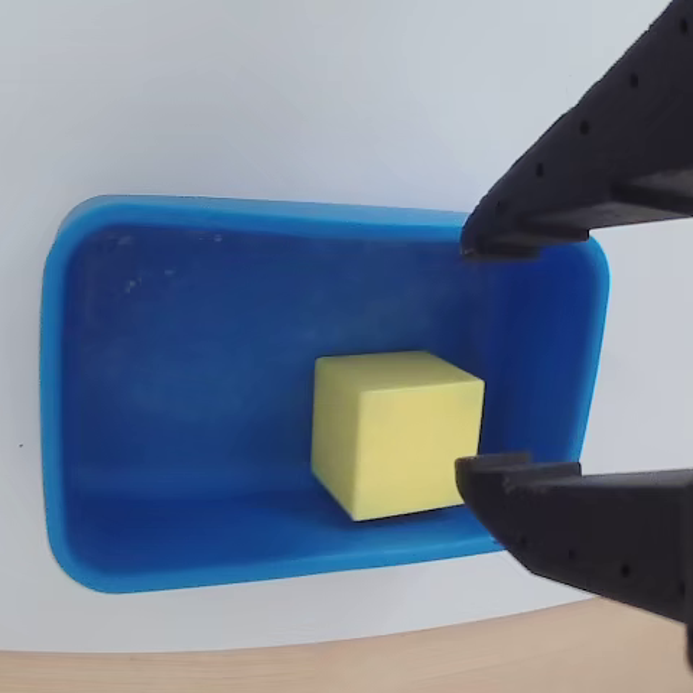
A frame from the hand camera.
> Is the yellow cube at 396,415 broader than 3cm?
Yes.
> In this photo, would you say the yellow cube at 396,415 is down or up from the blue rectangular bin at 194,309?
Down.
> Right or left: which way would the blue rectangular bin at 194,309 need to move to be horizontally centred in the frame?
Right.
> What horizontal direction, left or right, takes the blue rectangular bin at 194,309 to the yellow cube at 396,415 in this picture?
Right.
